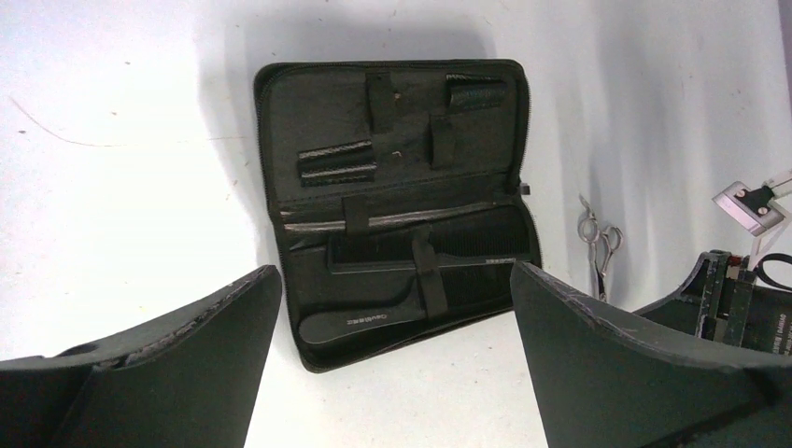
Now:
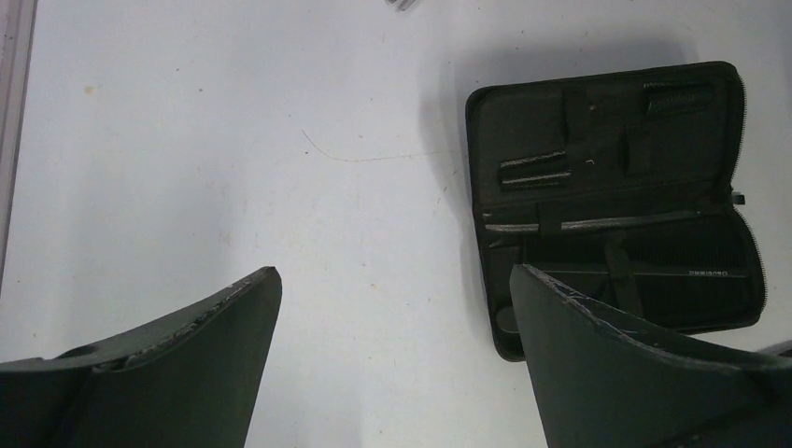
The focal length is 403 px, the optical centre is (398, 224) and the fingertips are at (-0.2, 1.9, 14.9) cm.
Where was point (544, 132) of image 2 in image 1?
[347, 119]
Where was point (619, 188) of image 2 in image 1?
[425, 180]
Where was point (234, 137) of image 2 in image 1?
out of view
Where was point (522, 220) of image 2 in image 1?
[326, 217]
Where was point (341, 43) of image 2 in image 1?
out of view
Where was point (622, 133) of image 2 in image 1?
[427, 124]
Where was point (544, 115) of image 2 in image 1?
[347, 100]
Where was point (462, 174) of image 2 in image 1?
[256, 165]
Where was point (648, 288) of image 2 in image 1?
[452, 280]
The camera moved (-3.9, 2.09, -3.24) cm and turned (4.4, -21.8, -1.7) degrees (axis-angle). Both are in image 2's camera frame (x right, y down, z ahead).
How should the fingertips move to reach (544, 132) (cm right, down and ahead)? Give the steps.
Match in image 1: (347, 119)
Lens distortion: small
Without the rotation = (347, 119) rotated by (-4.4, 21.8, 1.7) degrees = (505, 150)
Shift in x = 505 - 544 = -39 px
Pixels from centre = 505 - 398 = 107 px
Depth = (focal length × move right - pixels from centre × move ahead) / shift = (403 × (-3.9) - 107 × (-3.24)) / (-39) = (-1571.7 - (-346.68)) / (-39) = -1225.02 / (-39) = 31.4 cm
Right of the camera = (x - centre x) × depth / focal length = (544 - 398) × 31.4 / 403 = 11.4 cm
Down from the camera = (y - centre y) × depth / focal length = (132 - 224) × 31.4 / 403 = -7.2 cm
From the fingertips = (right, down, depth) - fingertips = (11.4, -7.2, 31.4) - (-0.2, 1.9, 14.9) = (11.6, -9.1, 16.5) cm
Would the fingertips close on that exact spot? no
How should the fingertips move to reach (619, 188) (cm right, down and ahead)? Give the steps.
Match in image 1: (425, 180)
Lens distortion: small, but there's too little parallax to triangulate reliably
Depth ≈ 31.9 cm
Right of the camera = (x - centre x) × depth / focal length = (619 - 398) × 31.9 / 403 = 17.5 cm
Down from the camera = (y - centre y) × depth / focal length = (188 - 224) × 31.9 / 403 = -2.8 cm
From the fingertips = (right, down, depth) - fingertips = (17.5, -2.8, 31.9) - (-0.2, 1.9, 14.9) = (17.7, -4.7, 17.0) cm
Would the fingertips close on that exact spot? no
